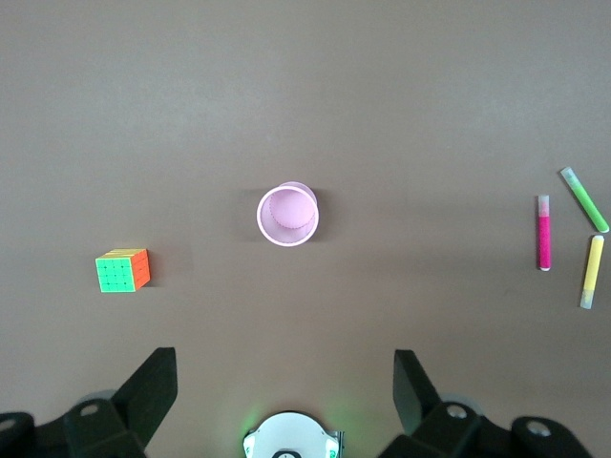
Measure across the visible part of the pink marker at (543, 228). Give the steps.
Real size ~ 13.1 cm
Edge pixels: (543, 195), (545, 270)
Size in the image = sqrt((545 - 543)**2 + (270 - 195)**2) = 75 px
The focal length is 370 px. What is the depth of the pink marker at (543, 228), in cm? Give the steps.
Distance = focal length * real size / size in the image = 370 * 13.1 / 75 = 64.6 cm
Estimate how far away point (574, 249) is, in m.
0.635
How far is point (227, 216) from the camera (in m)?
0.648
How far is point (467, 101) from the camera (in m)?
0.591
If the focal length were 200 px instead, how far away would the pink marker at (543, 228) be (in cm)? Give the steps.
Distance = focal length * real size / size in the image = 200 * 13.1 / 75 = 34.9 cm
